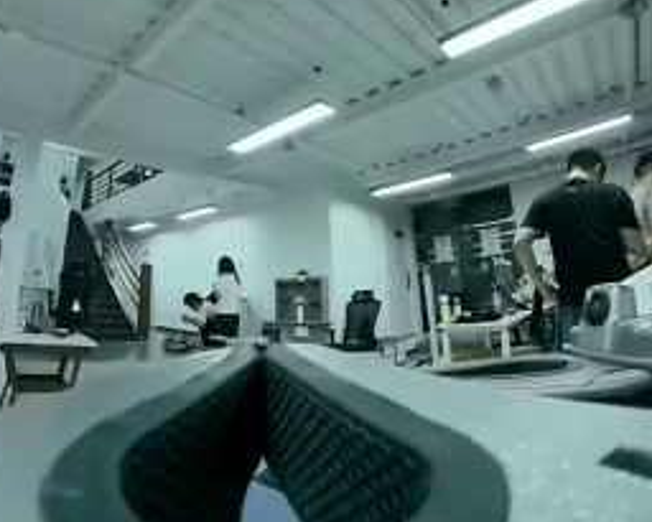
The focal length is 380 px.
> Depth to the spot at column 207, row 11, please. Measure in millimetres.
2180
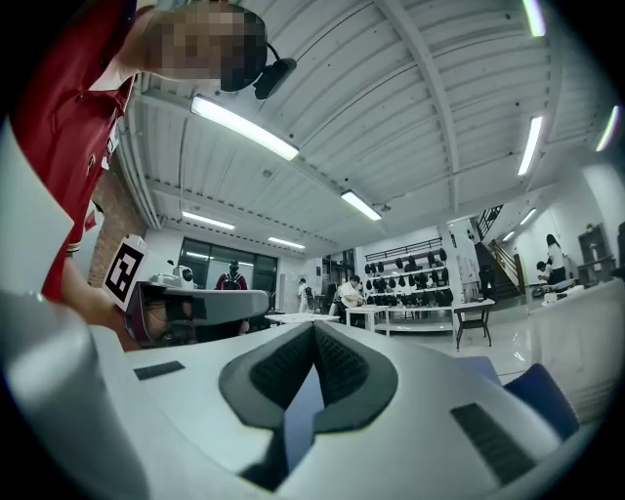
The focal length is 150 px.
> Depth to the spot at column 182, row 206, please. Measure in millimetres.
2927
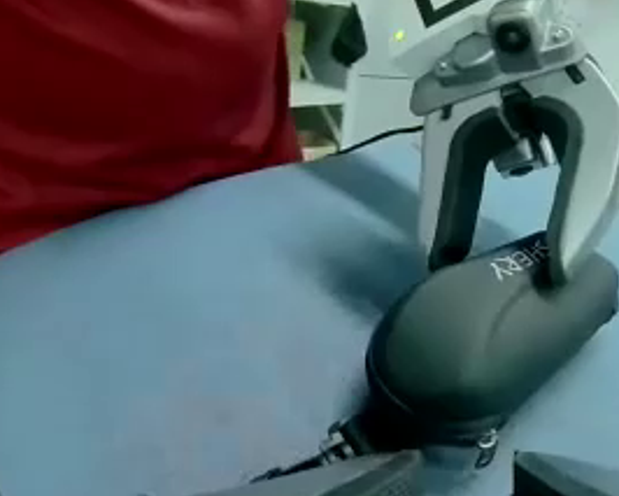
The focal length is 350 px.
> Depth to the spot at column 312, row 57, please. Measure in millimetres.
2022
